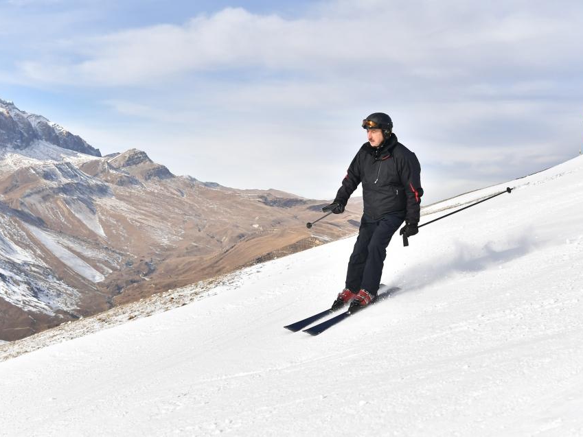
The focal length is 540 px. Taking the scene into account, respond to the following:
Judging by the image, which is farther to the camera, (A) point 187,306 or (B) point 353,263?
(A) point 187,306

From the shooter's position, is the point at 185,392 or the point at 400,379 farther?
the point at 185,392

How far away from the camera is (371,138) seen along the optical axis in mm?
7150

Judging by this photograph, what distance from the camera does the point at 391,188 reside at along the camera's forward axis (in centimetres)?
715

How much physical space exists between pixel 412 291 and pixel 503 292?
62.4 inches

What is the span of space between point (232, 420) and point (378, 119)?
173 inches

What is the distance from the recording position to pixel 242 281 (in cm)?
1346

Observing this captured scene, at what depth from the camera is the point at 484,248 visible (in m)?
9.49

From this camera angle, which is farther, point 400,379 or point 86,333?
point 86,333

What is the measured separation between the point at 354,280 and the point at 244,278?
6.70 m

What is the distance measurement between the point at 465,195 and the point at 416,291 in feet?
74.3

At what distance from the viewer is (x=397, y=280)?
8.69 m

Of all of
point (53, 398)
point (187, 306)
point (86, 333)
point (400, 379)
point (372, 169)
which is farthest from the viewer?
point (86, 333)

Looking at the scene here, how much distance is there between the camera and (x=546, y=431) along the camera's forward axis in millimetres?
2761

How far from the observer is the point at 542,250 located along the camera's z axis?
800 centimetres

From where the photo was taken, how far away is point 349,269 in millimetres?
7594

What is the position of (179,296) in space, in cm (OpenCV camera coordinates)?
(-297, 208, 1444)

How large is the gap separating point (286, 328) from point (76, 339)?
4.71 meters

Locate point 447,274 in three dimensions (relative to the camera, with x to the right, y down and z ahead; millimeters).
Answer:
(2311, 834, 8017)

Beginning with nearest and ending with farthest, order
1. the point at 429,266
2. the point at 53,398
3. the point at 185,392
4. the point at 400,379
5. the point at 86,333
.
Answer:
1. the point at 400,379
2. the point at 185,392
3. the point at 53,398
4. the point at 429,266
5. the point at 86,333

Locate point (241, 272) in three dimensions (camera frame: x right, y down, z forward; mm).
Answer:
(-1438, 1540, 15608)

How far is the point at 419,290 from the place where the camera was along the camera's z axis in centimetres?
732

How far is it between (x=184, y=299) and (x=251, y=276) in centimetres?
179
